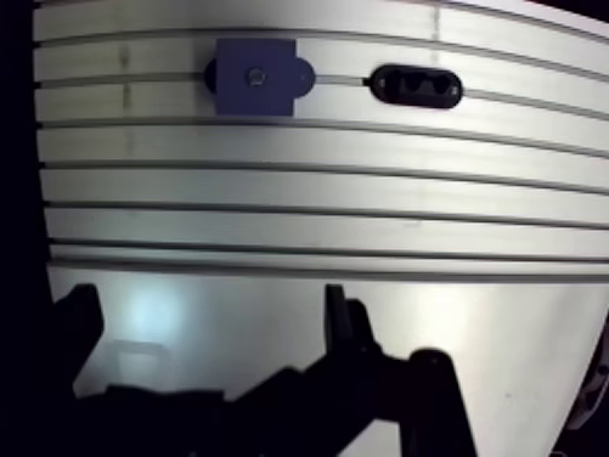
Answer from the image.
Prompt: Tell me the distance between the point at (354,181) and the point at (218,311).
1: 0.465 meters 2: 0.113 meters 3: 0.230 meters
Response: 3

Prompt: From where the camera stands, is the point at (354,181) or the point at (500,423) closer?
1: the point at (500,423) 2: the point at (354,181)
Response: 2

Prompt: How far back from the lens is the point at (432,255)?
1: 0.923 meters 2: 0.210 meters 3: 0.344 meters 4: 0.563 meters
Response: 4

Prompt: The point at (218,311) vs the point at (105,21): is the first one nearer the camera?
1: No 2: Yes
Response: 1

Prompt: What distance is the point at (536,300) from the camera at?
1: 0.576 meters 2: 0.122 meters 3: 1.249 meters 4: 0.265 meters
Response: 1

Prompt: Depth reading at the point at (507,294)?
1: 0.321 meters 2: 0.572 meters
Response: 2

